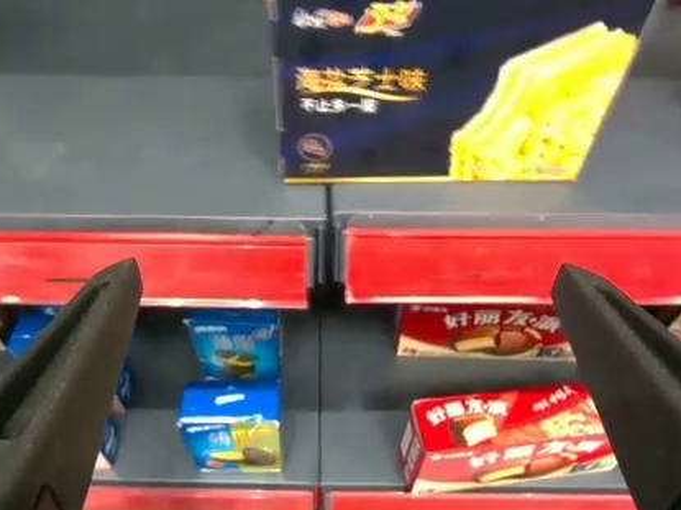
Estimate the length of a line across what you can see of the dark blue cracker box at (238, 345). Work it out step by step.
Real size ≈ 9.7 cm
Endpoints: (194, 345), (279, 345)
Apparent size = 279 - 194 = 85 px
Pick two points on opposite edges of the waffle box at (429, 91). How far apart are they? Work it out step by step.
Real size ≈ 15.4 cm
Endpoints: (276, 91), (616, 91)
Apparent size = 616 - 276 = 340 px
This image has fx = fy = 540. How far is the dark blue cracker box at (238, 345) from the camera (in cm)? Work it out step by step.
Depth = focal length × real size / apparent size = 540 × 9.7 / 85 = 61.6 cm
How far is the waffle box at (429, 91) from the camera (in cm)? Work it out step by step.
Depth = focal length × real size / apparent size = 540 × 15.4 / 340 = 24.5 cm
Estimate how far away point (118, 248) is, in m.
0.273
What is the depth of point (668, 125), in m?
0.312
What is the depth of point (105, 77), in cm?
36.0
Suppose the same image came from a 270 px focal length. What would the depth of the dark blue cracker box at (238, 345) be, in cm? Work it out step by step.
Depth = focal length × real size / apparent size = 270 × 9.7 / 85 = 30.8 cm
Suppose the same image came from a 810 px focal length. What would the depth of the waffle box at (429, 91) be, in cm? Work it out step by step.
Depth = focal length × real size / apparent size = 810 × 15.4 / 340 = 36.7 cm
